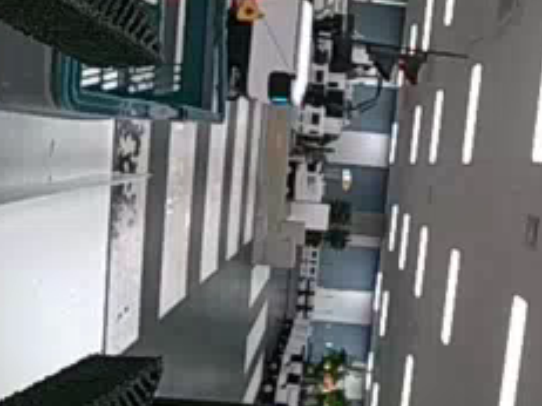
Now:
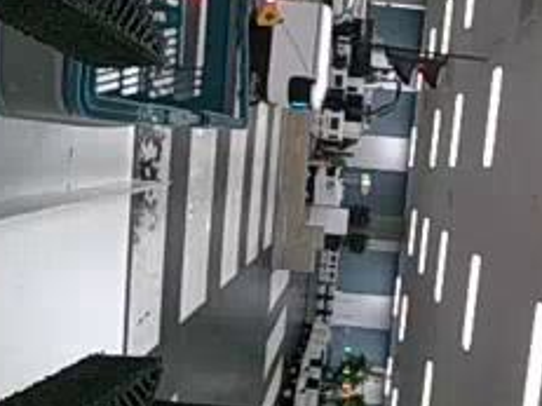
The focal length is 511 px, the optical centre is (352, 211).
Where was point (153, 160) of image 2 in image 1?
[132, 155]
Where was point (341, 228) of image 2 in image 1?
[321, 224]
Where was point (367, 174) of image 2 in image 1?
[348, 170]
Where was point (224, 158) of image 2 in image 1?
[203, 153]
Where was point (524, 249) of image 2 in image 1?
[502, 244]
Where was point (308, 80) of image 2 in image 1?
[289, 76]
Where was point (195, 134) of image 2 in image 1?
[175, 129]
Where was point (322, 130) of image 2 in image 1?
[303, 125]
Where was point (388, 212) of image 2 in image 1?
[369, 207]
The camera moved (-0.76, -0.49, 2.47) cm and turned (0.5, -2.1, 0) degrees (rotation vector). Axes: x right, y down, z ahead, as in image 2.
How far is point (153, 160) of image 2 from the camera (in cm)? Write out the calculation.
Match in image 1: (132, 155)
Lens distortion: small
With the camera's turn undone = (132, 155) rotated by (-0.5, 2.1, 0) degrees = (154, 160)
Disparity in x = 154 - 153 = 1 px, too small to triangulate
Depth by eye ~ 253.7 cm
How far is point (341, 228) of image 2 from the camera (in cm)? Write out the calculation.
Match in image 1: (321, 224)
Lens distortion: small
With the camera's turn undone = (321, 224) rotated by (-0.5, 2.1, 0) degrees = (340, 228)
Disparity in x = 340 - 341 = -1 px, too small to triangulate
Depth by eye ~ 1131.1 cm
